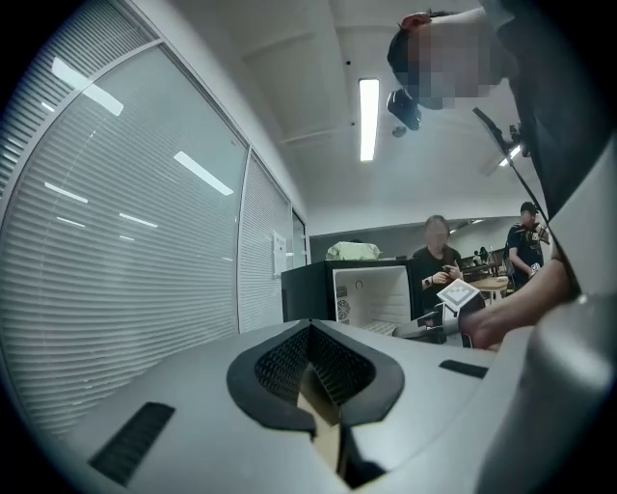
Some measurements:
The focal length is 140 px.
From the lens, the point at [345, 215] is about 2976 millimeters away.
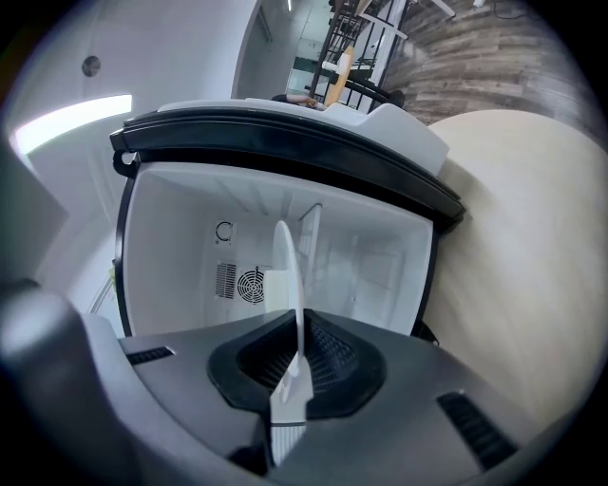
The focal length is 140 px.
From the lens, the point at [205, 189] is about 172 millimeters away.
